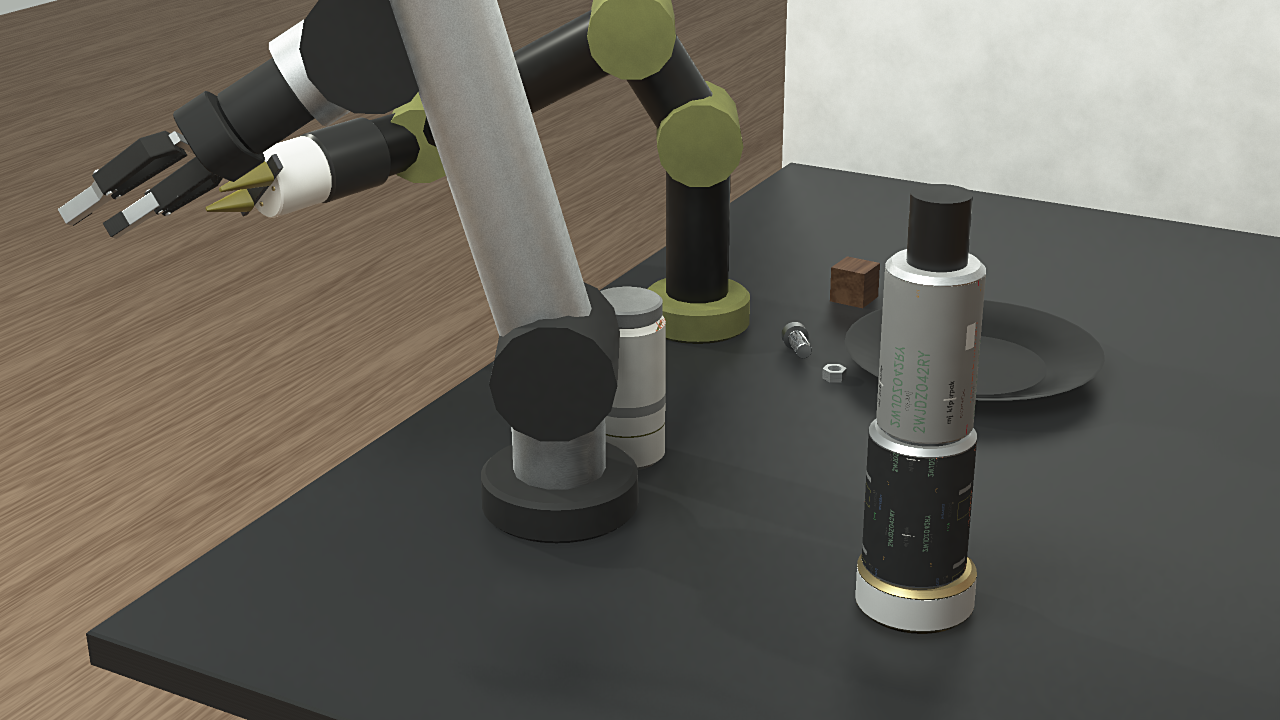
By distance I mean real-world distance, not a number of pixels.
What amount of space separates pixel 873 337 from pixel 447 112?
591 millimetres

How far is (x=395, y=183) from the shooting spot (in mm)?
4465

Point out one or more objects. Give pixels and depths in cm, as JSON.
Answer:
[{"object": "can", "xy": [929, 352], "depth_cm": 115.3}]

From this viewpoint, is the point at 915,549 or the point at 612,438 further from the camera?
the point at 612,438

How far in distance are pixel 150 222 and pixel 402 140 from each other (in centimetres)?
256.1

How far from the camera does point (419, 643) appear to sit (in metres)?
1.230

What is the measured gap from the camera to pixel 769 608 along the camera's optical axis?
1271 mm

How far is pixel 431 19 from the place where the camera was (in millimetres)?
1216

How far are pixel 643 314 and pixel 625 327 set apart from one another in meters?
0.018

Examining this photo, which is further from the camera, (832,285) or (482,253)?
(832,285)

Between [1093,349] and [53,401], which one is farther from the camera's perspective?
[53,401]

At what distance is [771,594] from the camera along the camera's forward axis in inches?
50.73

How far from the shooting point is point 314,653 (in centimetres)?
121.9

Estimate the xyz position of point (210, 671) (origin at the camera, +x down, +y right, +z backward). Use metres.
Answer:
(0.212, -0.293, -1.199)

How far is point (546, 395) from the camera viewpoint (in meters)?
1.315

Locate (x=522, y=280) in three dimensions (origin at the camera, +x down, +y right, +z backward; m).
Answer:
(-0.058, -0.086, -1.294)

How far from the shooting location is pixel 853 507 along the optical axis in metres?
1.409

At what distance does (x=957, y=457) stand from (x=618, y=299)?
356 millimetres
